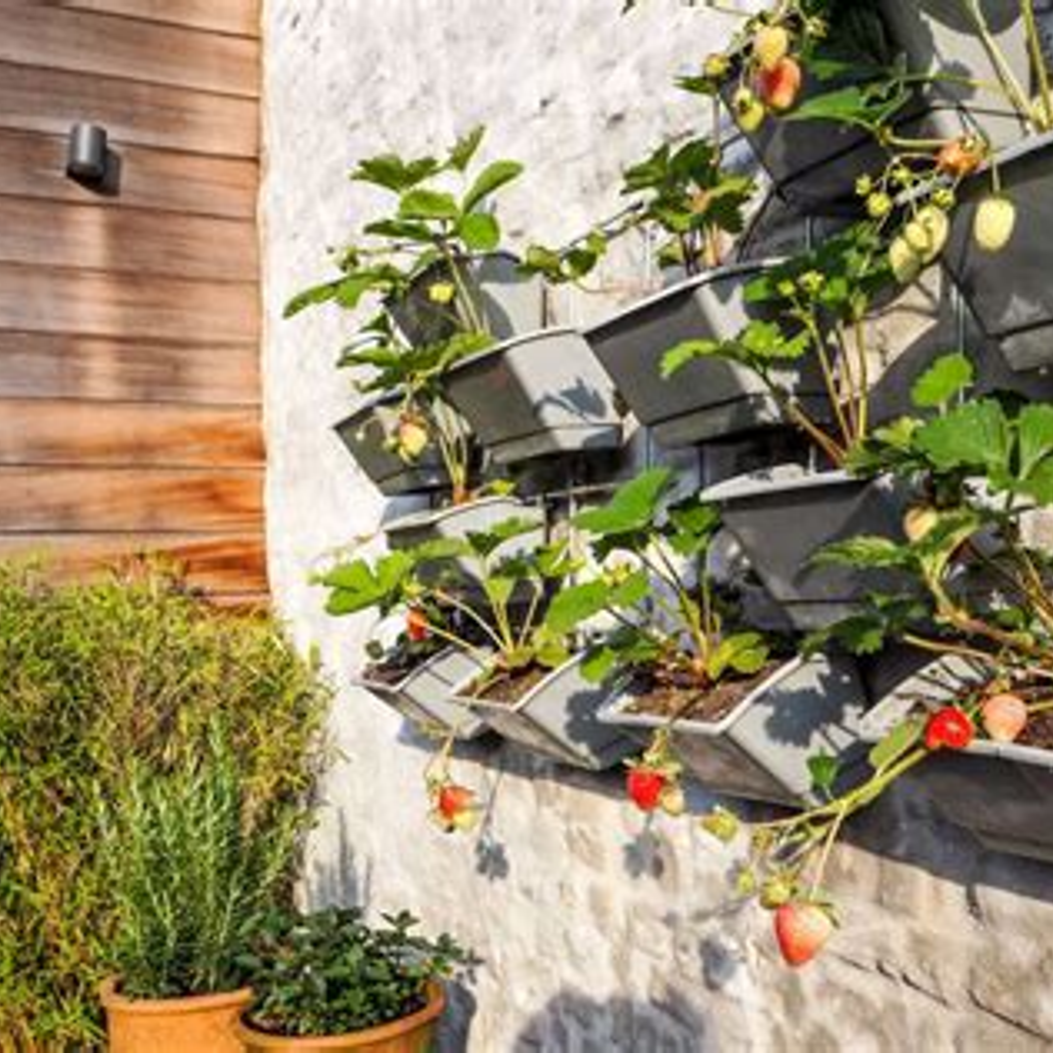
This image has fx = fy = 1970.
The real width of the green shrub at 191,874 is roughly 0.20 meters.
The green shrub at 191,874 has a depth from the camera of 2.24 meters.
